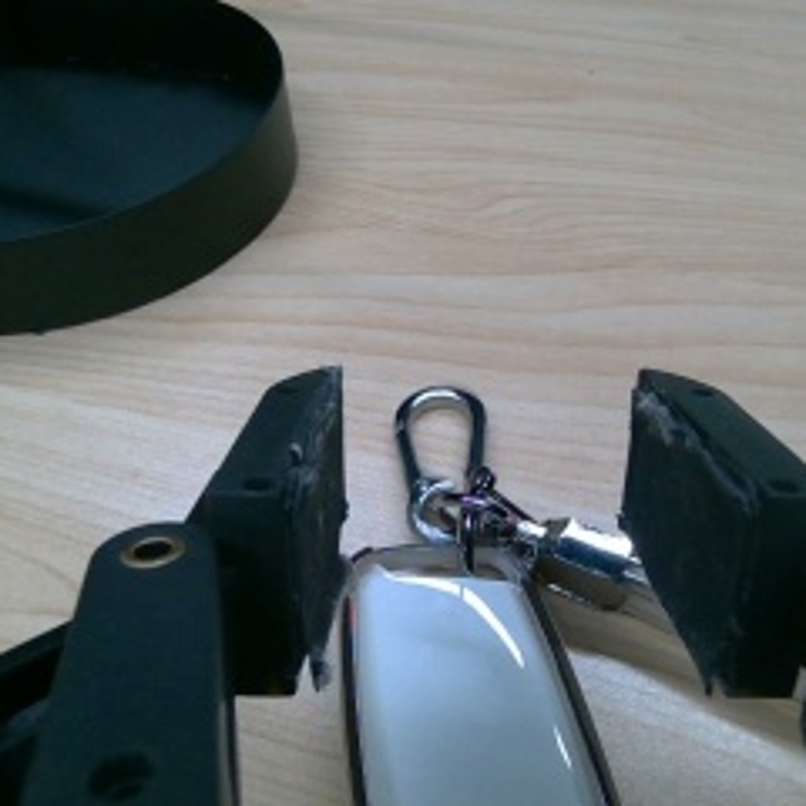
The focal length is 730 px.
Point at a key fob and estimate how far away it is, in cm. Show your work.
Position in the image: (468, 713)
Opposite edges: (344, 675), (569, 675)
Apparent size = 569 - 344 = 225 px
Real size ≈ 3.9 cm
Depth = focal length * real size / apparent size = 730 * 3.9 / 225 = 12.7 cm
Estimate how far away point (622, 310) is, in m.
0.20
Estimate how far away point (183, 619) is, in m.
0.06
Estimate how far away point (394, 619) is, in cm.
13.2
